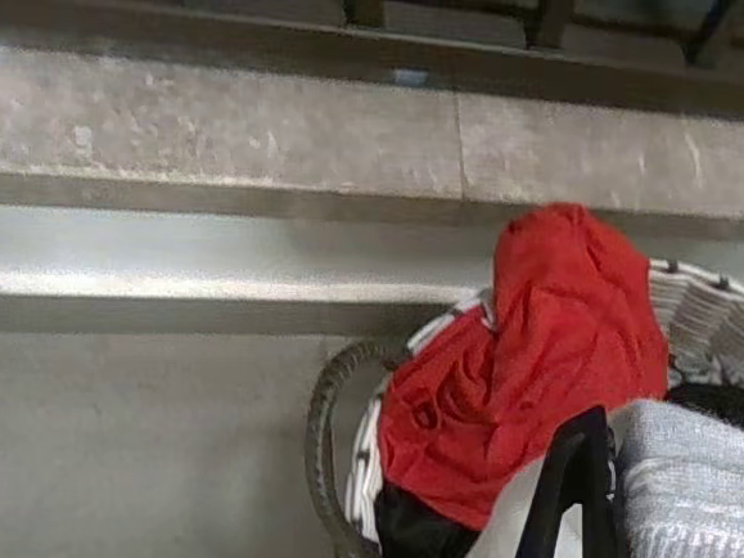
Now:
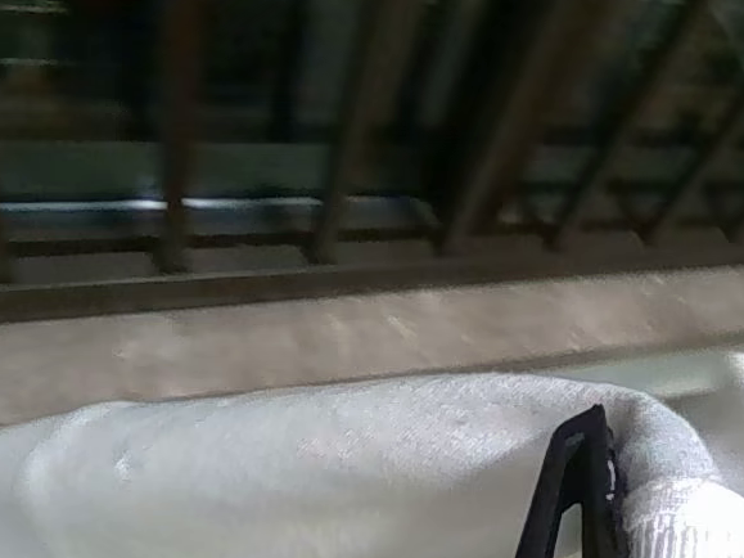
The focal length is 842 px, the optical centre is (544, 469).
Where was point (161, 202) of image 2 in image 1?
out of view
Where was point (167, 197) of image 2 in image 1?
out of view
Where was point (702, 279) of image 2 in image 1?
out of view
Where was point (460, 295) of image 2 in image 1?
out of view
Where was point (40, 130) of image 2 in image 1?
out of view
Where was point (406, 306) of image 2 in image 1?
out of view
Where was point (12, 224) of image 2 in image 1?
out of view
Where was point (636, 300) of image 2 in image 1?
out of view
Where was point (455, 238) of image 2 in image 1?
out of view
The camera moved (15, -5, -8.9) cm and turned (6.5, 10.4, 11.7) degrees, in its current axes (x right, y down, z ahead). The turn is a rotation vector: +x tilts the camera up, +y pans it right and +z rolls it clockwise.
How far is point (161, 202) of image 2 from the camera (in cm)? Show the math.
Same point in image 1: out of view, so can't triangulate
Depth ≈ 66.7 cm
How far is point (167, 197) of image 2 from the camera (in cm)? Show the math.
Same point in image 1: out of view, so can't triangulate
Depth ≈ 65.3 cm
